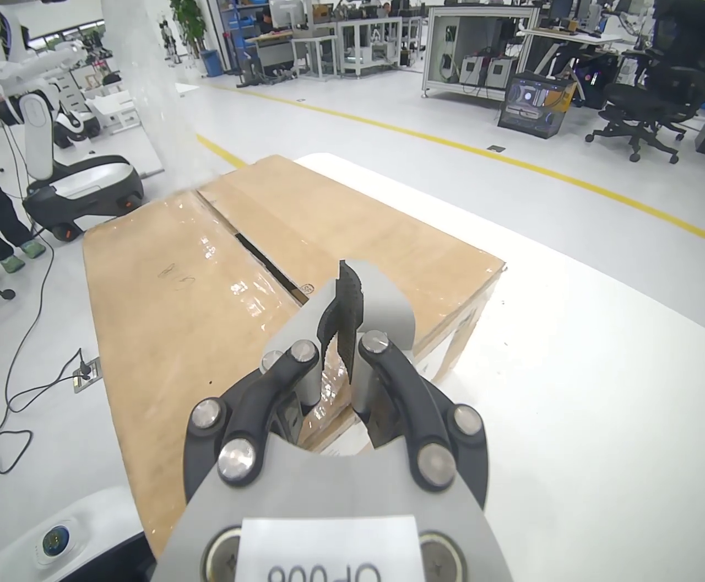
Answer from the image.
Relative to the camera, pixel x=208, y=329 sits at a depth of 6 inches.
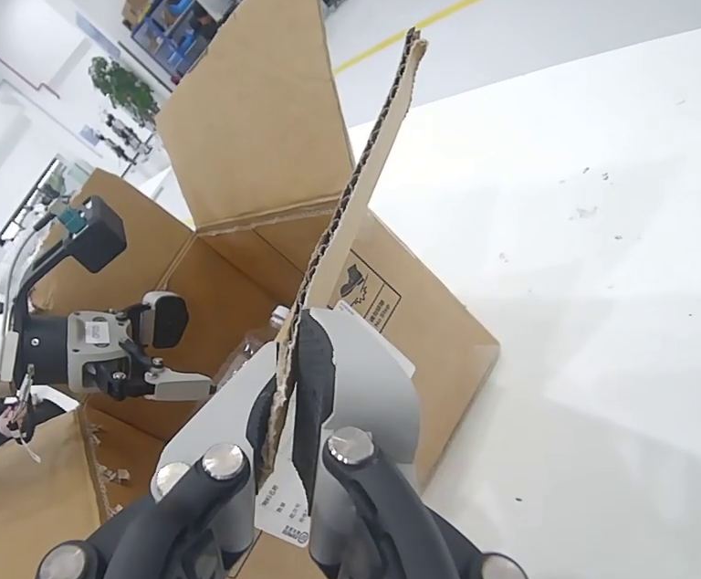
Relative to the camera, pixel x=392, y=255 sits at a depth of 9 inches.
